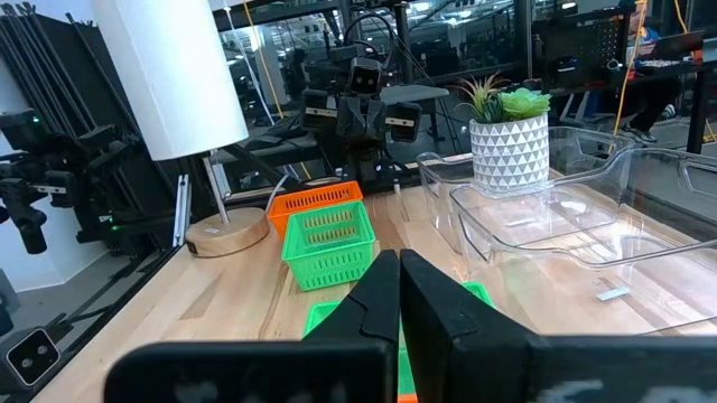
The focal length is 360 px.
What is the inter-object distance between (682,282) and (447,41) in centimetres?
350.4

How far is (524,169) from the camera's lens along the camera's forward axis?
2.114 ft

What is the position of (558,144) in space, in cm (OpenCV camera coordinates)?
(37.8, -11.3, 70.4)

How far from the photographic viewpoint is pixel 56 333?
427mm

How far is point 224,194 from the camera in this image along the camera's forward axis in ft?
2.496

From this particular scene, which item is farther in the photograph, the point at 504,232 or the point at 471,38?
the point at 471,38

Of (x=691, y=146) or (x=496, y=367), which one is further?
(x=691, y=146)

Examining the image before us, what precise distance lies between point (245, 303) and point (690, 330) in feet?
1.510

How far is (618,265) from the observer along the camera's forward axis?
1.330 feet

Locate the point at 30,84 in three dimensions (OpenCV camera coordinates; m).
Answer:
(-2.117, -0.748, 2.274)

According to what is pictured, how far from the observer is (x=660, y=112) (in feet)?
11.129

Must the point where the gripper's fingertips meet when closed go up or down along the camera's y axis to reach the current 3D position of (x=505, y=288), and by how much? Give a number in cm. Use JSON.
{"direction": "down", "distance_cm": 7.7}

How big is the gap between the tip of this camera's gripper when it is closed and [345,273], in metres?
0.367

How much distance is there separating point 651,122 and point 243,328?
4.438m

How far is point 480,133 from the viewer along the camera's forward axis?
2.166 feet

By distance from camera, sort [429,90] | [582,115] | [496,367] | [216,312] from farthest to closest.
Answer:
[582,115] → [429,90] → [216,312] → [496,367]

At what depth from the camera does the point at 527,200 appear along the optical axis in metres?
0.625

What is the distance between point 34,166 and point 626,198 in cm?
107.1

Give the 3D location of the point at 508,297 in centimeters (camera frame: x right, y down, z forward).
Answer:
(15.3, 10.1, 38.7)

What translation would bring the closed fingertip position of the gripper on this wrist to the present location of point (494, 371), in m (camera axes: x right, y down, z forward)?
(0.006, 0.002, -0.064)

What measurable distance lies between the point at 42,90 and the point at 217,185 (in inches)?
99.69

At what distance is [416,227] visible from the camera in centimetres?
59.8

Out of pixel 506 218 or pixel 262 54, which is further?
pixel 262 54

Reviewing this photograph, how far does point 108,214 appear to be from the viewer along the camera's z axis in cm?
85.1

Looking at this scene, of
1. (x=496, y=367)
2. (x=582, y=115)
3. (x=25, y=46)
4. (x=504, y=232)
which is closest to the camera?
(x=496, y=367)

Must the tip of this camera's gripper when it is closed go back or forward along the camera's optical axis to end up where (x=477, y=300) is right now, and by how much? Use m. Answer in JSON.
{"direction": "back", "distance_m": 0.038}

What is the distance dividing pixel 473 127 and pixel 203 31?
477 mm
